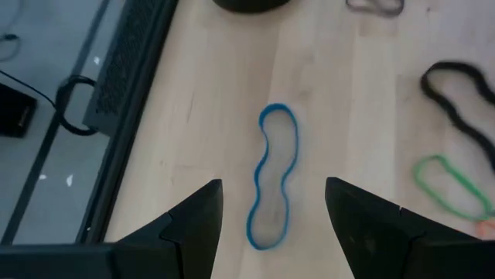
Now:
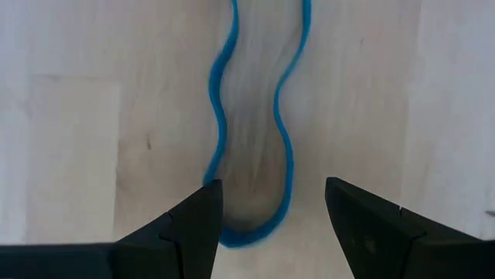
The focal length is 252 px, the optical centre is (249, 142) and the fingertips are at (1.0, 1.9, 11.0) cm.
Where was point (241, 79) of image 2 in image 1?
[268, 173]
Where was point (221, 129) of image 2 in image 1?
[257, 195]
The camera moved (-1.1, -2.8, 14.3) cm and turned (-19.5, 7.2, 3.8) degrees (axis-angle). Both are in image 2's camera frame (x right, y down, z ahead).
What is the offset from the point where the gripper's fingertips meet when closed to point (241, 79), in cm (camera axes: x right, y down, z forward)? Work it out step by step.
In image 1: (268, 173)
Lens distortion: small
Without the rotation = (268, 173) rotated by (19.5, -7.2, -3.8) degrees = (235, 86)
Shift in y = 86 − 79 = 7 px, too small to triangulate
Depth by eye ≈ 11.7 cm
Right of the camera = (x − centre x) × depth ÷ focal length = (241 − 249) × 11.7 ÷ 252 = -0.4 cm
Down from the camera = (y − centre y) × depth ÷ focal length = (79 − 142) × 11.7 ÷ 252 = -2.9 cm
Offset = (right, down, depth) − fingertips = (-0.4, -2.9, 11.7) − (1.0, 1.9, 11.0) = (-1.4, -4.8, 0.7) cm
Is that point where the fingertips would close? no
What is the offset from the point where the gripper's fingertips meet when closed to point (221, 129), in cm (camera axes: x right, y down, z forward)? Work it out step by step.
In image 1: (257, 195)
Lens distortion: small
Without the rotation = (257, 195) rotated by (19.5, -7.2, -3.8) degrees = (226, 109)
Shift in y = 109 − 129 = -20 px
Pixels from centre = 109 − 142 = -33 px
Depth = (focal length × move down − pixels from centre × move ahead) ÷ shift = (252 × (-2.8) − (-33) × 14.3) ÷ (-20) = (-705.6 − (-471.9)) ÷ (-20) = -233.7 ÷ (-20) = 11.7 cm
Right of the camera = (x − centre x) × depth ÷ focal length = (221 − 249) × 11.7 ÷ 252 = -1.3 cm
Down from the camera = (y − centre y) × depth ÷ focal length = (129 − 142) × 11.7 ÷ 252 = -0.6 cm
Offset = (right, down, depth) − fingertips = (-1.3, -0.6, 11.7) − (1.0, 1.9, 11.0) = (-2.3, -2.5, 0.7) cm
Is that point where the fingertips would close? no
